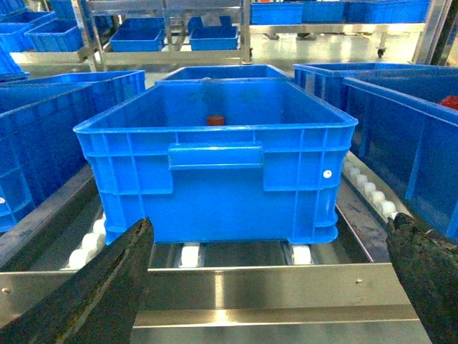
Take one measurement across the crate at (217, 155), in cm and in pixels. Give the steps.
Actual size ≈ 29.5 cm
Edge pixels: (84, 155), (345, 155)
Size in pixels = 345 − 84 = 261 px
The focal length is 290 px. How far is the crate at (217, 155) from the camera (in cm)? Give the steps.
Depth = focal length × actual size ÷ size in pixels = 290 × 29.5 ÷ 261 = 32.8 cm
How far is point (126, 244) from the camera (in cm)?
8.3
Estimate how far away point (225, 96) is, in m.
0.704
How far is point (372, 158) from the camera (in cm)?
60.4
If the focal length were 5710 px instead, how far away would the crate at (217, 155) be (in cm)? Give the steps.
Depth = focal length × actual size ÷ size in pixels = 5710 × 29.5 ÷ 261 = 645.4 cm
